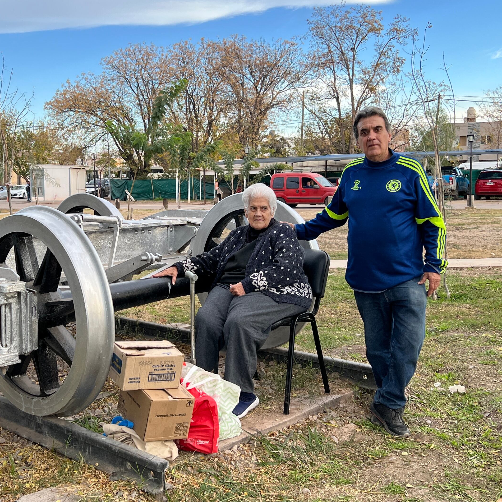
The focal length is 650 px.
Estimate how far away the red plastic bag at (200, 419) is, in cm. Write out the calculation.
Edge pixels: (196, 388), (187, 450)
Actual size ≈ 31.5 cm
Size in the image = √((196 - 187)² + (450 - 388)²) = 63 px
Distance = focal length × actual size / size in the image = 650 × 31.5 / 63 = 325.0 cm
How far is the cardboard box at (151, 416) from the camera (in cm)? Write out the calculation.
Edge pixels: (117, 408), (193, 408)
Actual size ≈ 36.1 cm
Size in the image = 193 - 117 = 76 px
Distance = focal length × actual size / size in the image = 650 × 36.1 / 76 = 308.8 cm
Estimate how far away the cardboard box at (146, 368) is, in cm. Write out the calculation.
Edge pixels: (109, 366), (182, 365)
Actual size ≈ 35.4 cm
Size in the image = √((182 - 109)² + (366 - 365)²) = 73 px
Distance = focal length × actual size / size in the image = 650 × 35.4 / 73 = 315.2 cm
